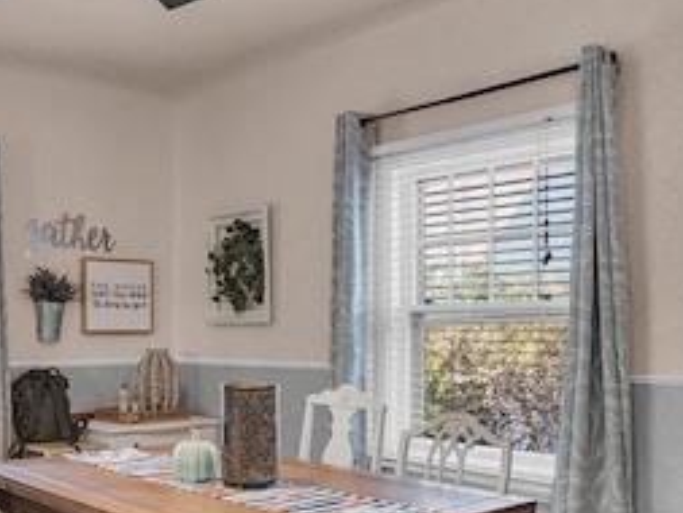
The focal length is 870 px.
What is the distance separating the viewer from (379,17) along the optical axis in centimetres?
414

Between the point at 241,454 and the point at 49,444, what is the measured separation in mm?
2252

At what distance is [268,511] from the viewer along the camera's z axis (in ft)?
6.99

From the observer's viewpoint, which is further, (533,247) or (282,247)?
(282,247)

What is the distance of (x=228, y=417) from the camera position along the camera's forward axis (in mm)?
2390

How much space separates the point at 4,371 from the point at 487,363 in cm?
230

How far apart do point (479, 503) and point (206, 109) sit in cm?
331

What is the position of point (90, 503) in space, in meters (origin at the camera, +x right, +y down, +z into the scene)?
(-0.65, 0.64, 2.12)

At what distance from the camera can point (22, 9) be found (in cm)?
375

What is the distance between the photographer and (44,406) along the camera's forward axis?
429 centimetres

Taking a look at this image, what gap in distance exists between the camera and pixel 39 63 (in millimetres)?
4463

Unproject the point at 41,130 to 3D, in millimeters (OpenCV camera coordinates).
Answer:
(-1630, -692, 4572)

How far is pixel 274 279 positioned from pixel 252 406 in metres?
2.27

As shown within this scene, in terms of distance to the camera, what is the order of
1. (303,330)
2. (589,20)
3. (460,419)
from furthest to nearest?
(303,330) > (589,20) > (460,419)

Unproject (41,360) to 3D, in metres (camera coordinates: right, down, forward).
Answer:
(-1.62, 0.56, 4.47)

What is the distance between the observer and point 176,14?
3980 mm

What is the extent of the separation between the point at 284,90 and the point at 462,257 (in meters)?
1.38

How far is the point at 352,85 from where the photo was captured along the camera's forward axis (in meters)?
4.34

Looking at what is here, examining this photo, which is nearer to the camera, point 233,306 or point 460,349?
point 460,349

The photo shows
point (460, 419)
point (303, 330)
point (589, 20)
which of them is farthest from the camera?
point (303, 330)

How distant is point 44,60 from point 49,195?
0.70 m

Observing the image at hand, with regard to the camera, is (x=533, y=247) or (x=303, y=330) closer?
(x=533, y=247)

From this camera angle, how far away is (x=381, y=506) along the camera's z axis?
7.38 feet
